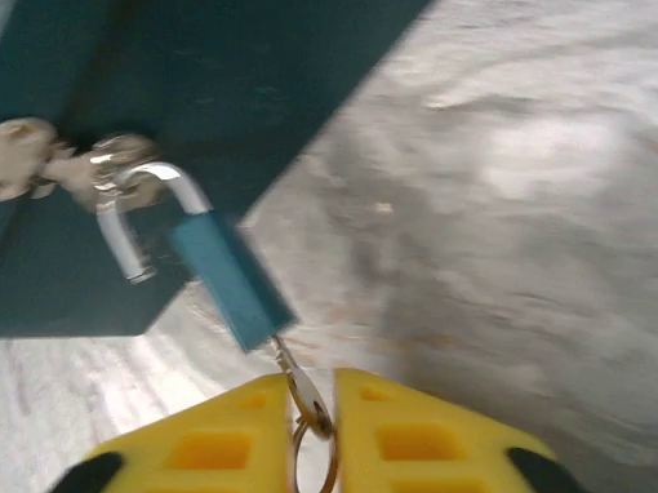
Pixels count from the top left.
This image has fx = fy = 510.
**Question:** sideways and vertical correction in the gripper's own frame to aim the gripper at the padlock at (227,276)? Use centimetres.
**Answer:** Left: 1.5cm, then up: 2.3cm

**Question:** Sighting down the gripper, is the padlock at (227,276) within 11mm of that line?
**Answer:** Nope

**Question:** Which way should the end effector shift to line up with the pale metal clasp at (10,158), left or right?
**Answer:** Left

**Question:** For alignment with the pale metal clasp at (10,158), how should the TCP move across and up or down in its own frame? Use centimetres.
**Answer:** Left: 5.7cm, then up: 4.0cm

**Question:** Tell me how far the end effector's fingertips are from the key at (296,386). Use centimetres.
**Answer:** Roughly 0.6cm

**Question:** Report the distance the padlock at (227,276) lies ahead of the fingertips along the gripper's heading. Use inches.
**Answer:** Roughly 0.2in

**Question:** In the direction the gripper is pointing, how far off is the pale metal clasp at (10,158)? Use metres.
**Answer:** Roughly 0.019m

